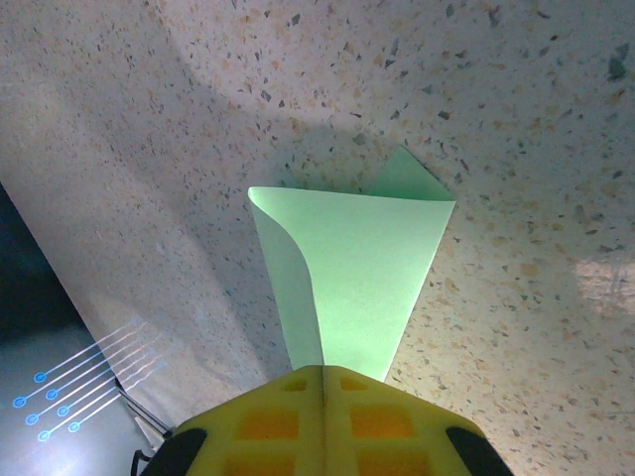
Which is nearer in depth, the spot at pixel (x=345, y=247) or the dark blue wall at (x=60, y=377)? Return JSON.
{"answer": "spot at pixel (x=345, y=247)"}
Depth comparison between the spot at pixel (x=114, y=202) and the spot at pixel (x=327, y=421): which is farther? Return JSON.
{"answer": "spot at pixel (x=114, y=202)"}
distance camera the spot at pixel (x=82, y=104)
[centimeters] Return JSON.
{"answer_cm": 24.1}
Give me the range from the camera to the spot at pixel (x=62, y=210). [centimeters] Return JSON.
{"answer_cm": 39.8}
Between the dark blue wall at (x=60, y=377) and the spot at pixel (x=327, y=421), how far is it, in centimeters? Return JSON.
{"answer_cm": 77.5}
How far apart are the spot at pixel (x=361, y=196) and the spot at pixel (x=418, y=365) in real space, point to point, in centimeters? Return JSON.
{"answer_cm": 7.2}
